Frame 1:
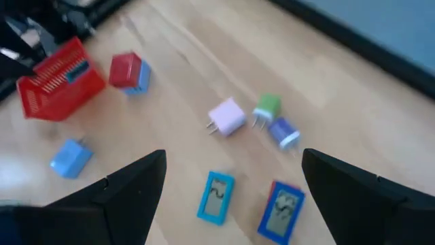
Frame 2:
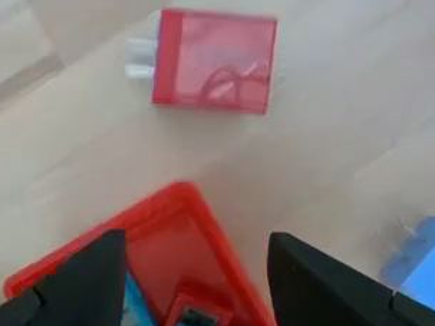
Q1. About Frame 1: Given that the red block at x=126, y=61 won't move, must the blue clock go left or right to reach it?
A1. left

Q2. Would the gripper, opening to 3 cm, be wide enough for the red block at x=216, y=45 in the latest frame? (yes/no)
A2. no

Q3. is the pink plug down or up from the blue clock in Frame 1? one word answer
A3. up

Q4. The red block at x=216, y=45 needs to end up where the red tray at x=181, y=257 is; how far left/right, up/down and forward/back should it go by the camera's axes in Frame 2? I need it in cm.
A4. 1.2 to the left; 11.2 down; 6.2 forward

